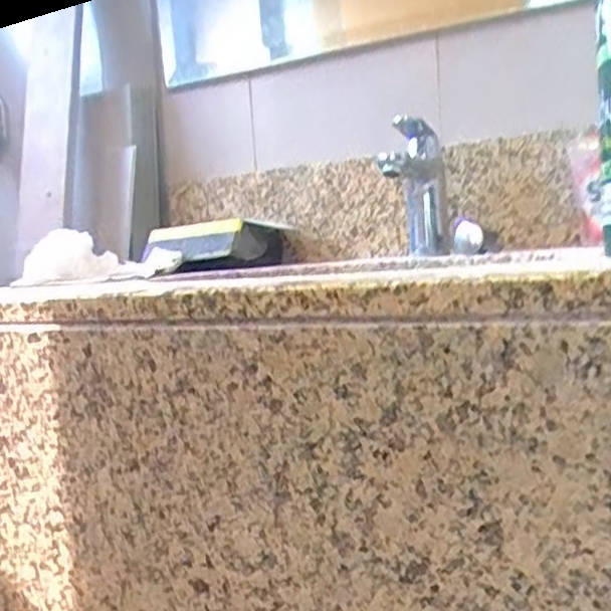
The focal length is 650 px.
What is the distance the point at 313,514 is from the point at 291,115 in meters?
0.953

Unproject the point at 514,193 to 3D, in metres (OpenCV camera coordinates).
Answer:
(0.274, -0.147, 0.856)

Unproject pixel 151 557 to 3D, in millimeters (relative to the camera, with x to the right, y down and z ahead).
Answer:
(-100, 163, 421)

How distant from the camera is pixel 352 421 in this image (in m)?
0.346

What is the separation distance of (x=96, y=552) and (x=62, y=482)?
5.3cm

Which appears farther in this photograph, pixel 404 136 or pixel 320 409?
pixel 404 136

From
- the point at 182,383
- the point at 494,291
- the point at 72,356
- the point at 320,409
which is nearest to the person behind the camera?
the point at 494,291

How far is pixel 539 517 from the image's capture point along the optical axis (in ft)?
1.009

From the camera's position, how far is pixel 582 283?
0.946 ft

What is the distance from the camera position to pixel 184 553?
0.409 meters

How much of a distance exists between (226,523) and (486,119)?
71.8 centimetres

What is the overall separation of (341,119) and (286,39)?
1.632 m

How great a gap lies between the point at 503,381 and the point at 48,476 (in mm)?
323

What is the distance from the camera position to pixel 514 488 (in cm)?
31.1

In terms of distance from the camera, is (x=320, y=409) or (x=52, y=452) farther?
(x=52, y=452)

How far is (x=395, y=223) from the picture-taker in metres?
0.932

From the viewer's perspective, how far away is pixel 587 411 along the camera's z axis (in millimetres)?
292

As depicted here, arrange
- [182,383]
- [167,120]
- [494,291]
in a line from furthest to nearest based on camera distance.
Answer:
[167,120] → [182,383] → [494,291]

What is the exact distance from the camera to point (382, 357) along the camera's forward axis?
0.335 m

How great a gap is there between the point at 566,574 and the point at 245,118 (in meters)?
1.009

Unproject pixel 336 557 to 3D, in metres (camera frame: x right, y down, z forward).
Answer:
(0.017, 0.139, 0.358)

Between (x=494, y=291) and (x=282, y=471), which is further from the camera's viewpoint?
(x=282, y=471)

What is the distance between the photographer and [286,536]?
0.371m
